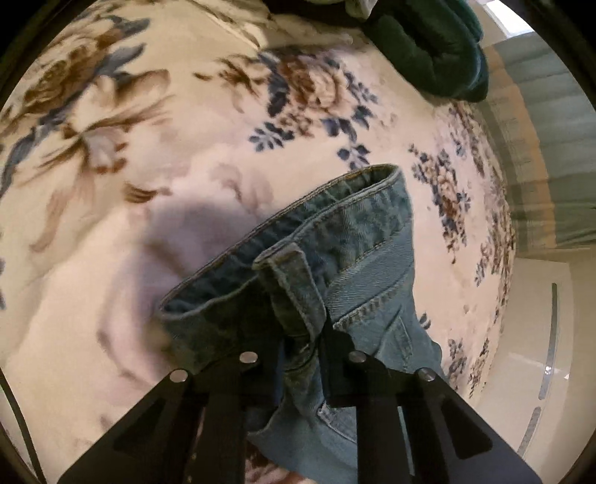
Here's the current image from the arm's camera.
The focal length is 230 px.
From this vantage point, how far off is the point at (216, 86)? (Unit: cm) No need to be exact. Spell it out. thirteen centimetres
depth of the point at (278, 347)
(Unit: cm) No need to be exact. Spell it out. eight centimetres
How far from the camera would you say the point at (456, 361) is? (Unit: cm) No need to be exact. Spell it out. thirty-five centimetres
Range to the point at (142, 202)? (Unit: cm) No need to be exact. Spell it out. eleven centimetres
Please compute the straight-line distance between the point at (142, 202) and the point at (278, 347). (Unit: cm) No need to be exact. Spell it out. eleven centimetres
Which is closest to the camera between the point at (171, 264) and the point at (345, 58)? the point at (171, 264)
How far does the point at (417, 296) lie from the point of view of this shot? (Unit: cm) No need to be exact. Spell it out. twenty-six centimetres
